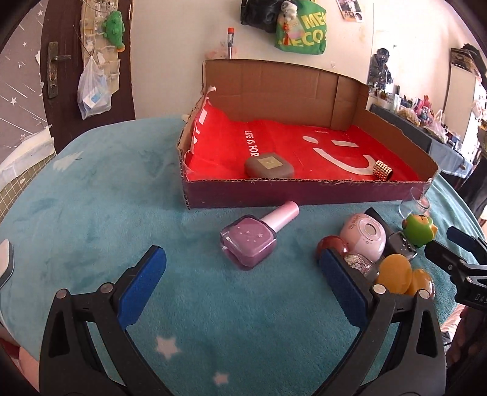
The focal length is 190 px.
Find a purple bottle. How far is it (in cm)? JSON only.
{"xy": [247, 241], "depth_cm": 13.2}
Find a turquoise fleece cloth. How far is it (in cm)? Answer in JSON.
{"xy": [271, 326], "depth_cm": 9.8}
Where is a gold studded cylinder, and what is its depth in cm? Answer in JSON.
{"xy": [383, 171], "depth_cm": 22.7}
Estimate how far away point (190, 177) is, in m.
0.151
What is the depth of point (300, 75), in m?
0.318
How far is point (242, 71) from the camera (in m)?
0.309
